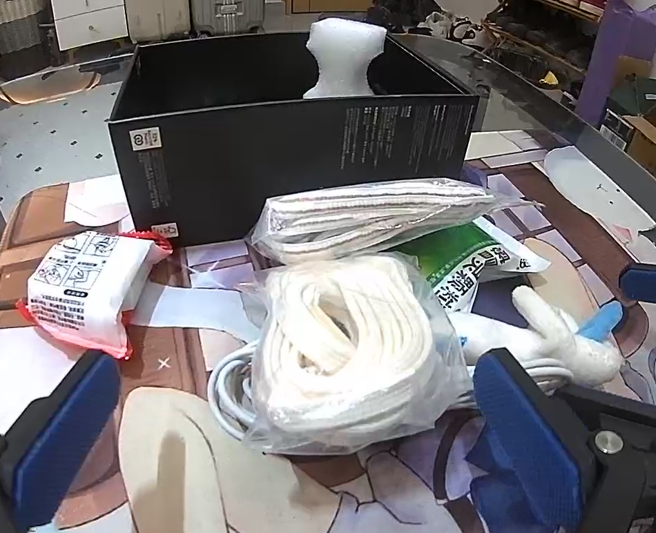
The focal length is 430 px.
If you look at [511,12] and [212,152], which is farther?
[511,12]

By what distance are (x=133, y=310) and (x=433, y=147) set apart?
162mm

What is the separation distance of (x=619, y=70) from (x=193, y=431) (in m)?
1.554

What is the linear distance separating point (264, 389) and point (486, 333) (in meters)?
0.080

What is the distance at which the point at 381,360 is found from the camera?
0.105m

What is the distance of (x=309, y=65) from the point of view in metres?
0.263

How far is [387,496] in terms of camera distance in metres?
0.129

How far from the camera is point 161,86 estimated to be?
0.794 feet

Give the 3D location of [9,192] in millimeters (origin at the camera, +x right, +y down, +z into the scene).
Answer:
(-230, -48, 240)

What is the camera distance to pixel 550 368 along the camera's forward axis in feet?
0.425

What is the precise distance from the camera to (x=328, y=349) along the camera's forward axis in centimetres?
11.2

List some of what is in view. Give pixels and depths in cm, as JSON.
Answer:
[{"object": "black box", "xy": [295, 143], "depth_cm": 17.8}, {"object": "bagged white cloth", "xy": [371, 212], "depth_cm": 16.2}, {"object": "white foam block", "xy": [343, 60], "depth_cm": 20.5}, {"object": "red-edged packet", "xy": [88, 288], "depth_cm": 14.9}]

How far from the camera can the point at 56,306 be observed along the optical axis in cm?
14.4

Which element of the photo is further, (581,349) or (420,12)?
(420,12)

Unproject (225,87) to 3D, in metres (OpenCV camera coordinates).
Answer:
(-0.067, -0.118, 0.258)

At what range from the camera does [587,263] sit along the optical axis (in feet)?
0.709

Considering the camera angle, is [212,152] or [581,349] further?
[212,152]

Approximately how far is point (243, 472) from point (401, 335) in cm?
7.3
